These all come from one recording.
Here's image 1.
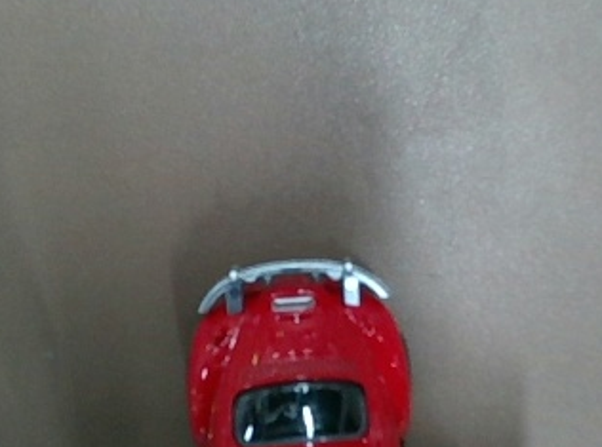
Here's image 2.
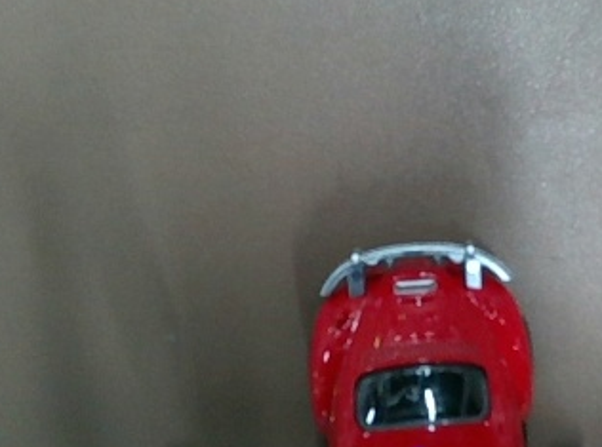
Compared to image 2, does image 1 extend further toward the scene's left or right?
right

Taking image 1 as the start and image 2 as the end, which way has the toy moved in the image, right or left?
right

